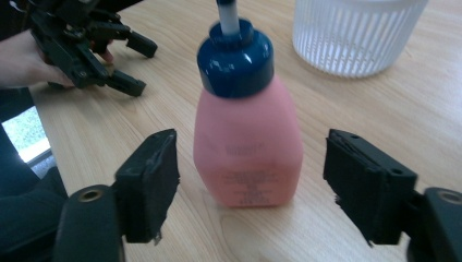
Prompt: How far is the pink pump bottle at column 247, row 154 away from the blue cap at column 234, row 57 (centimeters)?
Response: Somewhere around 5.4cm.

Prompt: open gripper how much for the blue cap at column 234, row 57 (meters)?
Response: 0.036m wide.

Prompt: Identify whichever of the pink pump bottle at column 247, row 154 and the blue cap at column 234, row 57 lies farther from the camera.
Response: The pink pump bottle is the more distant one.

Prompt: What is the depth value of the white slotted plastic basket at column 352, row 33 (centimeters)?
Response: Around 21.9cm.

